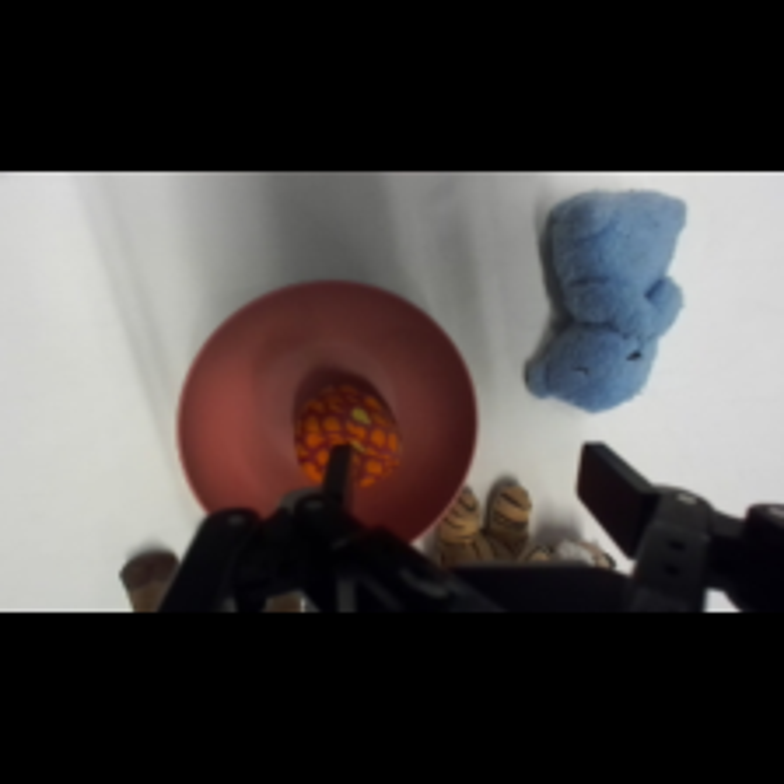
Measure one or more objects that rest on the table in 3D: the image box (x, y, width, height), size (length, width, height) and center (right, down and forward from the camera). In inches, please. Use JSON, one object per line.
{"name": "blue teddy bear", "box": [528, 192, 158, 221], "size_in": [5.5, 3.0, 2.6], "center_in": [5.7, -2.3, 11.3]}

